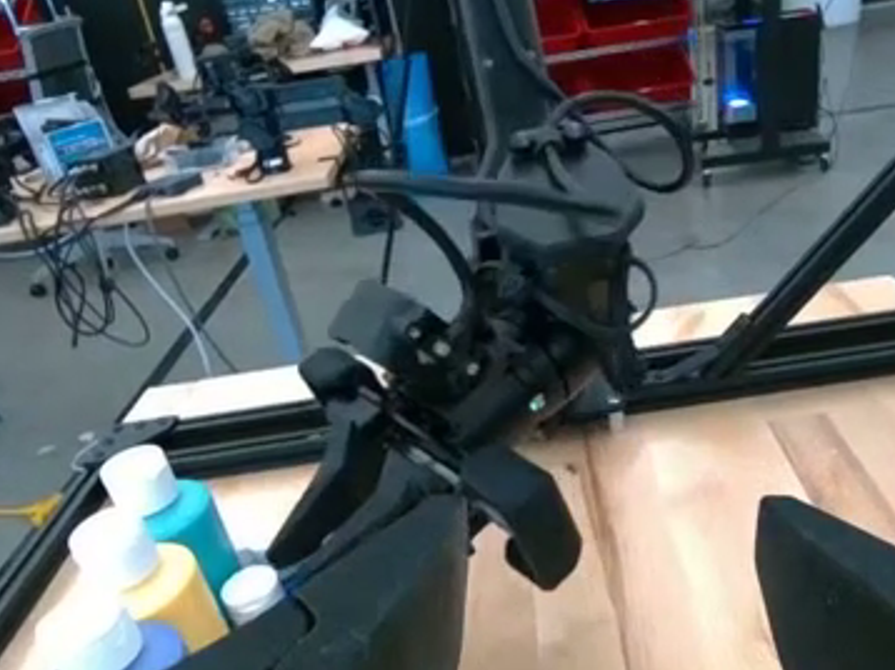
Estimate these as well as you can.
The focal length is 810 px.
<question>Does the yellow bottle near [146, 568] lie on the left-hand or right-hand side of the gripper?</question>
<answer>left</answer>
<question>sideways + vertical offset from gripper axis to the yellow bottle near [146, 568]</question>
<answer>left: 171 mm, down: 120 mm</answer>
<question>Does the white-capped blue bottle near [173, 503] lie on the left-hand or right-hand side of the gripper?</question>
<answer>left</answer>
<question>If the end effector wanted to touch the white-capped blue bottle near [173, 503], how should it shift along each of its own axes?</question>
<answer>left: 180 mm, down: 116 mm, forward: 232 mm</answer>
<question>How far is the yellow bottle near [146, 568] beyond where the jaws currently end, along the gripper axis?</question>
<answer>about 184 mm</answer>
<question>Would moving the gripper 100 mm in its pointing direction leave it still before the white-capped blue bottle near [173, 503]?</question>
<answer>yes</answer>
